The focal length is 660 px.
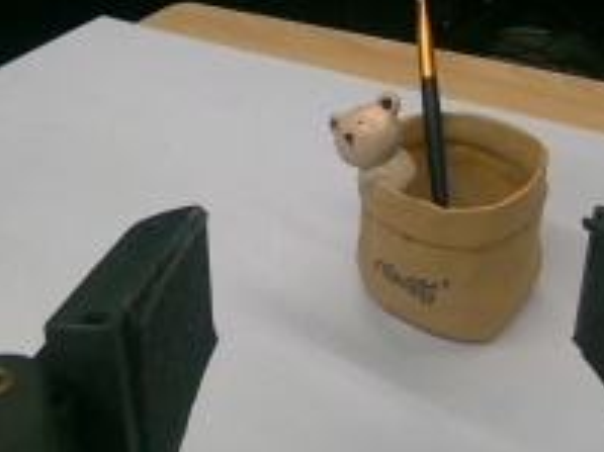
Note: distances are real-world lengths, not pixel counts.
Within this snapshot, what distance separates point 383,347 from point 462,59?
0.327 m

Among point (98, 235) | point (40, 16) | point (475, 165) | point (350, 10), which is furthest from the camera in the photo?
point (350, 10)

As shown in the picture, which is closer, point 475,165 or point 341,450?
point 341,450

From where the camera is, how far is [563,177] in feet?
1.220

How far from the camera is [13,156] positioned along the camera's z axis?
1.621ft

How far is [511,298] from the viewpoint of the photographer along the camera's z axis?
0.912ft

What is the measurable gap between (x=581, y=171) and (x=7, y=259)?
1.116 feet

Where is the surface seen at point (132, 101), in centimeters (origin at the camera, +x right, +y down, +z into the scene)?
(-13.2, -9.8, 53.0)

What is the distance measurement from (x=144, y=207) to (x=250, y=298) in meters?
0.116

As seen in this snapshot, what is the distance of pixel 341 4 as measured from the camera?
1.596 metres

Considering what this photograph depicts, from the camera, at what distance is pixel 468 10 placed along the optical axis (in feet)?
6.059

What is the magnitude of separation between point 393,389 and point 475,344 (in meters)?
0.043

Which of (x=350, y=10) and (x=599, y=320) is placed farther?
(x=350, y=10)

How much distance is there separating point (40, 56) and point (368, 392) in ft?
1.619

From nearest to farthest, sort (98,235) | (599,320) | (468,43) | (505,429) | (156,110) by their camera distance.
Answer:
(599,320), (505,429), (98,235), (156,110), (468,43)

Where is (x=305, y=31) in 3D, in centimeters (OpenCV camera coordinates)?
(0.4, -18.4, 62.9)

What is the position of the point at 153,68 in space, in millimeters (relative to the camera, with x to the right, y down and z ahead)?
(-125, -134, 573)

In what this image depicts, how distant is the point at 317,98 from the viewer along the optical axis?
0.488m

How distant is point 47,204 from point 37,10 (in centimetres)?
72.5

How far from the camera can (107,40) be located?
0.633 meters

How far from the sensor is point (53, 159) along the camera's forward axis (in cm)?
48.1

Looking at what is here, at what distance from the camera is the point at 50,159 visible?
0.481m

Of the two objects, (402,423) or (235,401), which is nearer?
(402,423)
